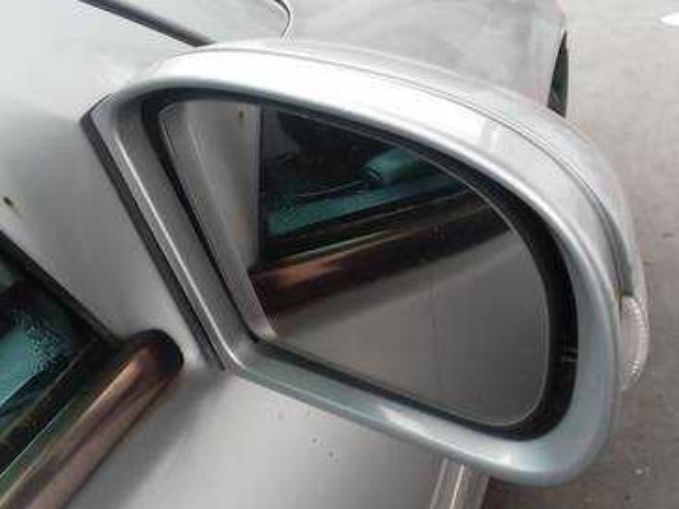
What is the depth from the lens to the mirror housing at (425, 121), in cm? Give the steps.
Opposite edges: (89, 114), (650, 335)
Actual size across the view ≈ 30.7 cm
Size in pixels = sqrt((650 - 89)^2 + (335 - 114)^2) = 603 px
Focal length ≈ 650 px
Distance = focal length * actual size / size in pixels = 650 * 30.7 / 603 = 33.1 cm
